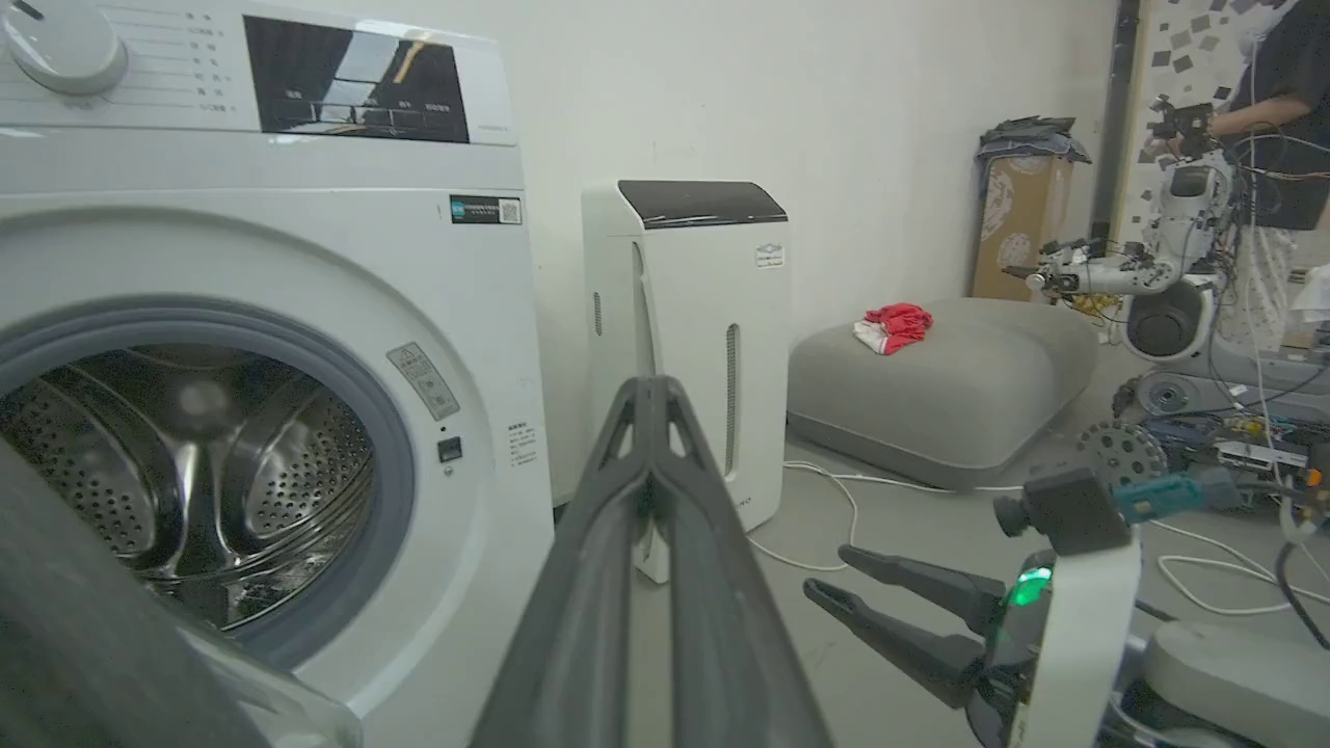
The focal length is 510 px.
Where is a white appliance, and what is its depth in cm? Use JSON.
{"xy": [686, 240], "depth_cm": 80.4}
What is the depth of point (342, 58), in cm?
37.7
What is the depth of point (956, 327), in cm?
141.1
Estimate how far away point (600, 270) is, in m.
0.873
